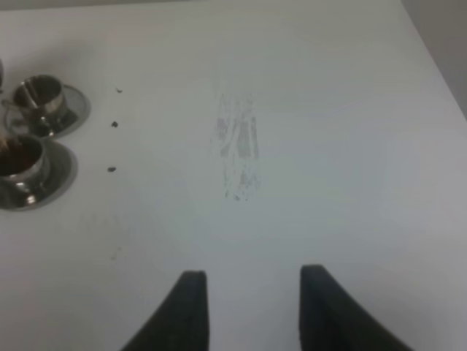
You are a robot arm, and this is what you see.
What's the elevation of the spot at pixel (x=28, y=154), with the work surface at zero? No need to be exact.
3 cm
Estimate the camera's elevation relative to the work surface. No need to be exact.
36 cm
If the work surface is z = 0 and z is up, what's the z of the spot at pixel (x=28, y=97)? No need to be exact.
3 cm
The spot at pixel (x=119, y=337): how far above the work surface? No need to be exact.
0 cm
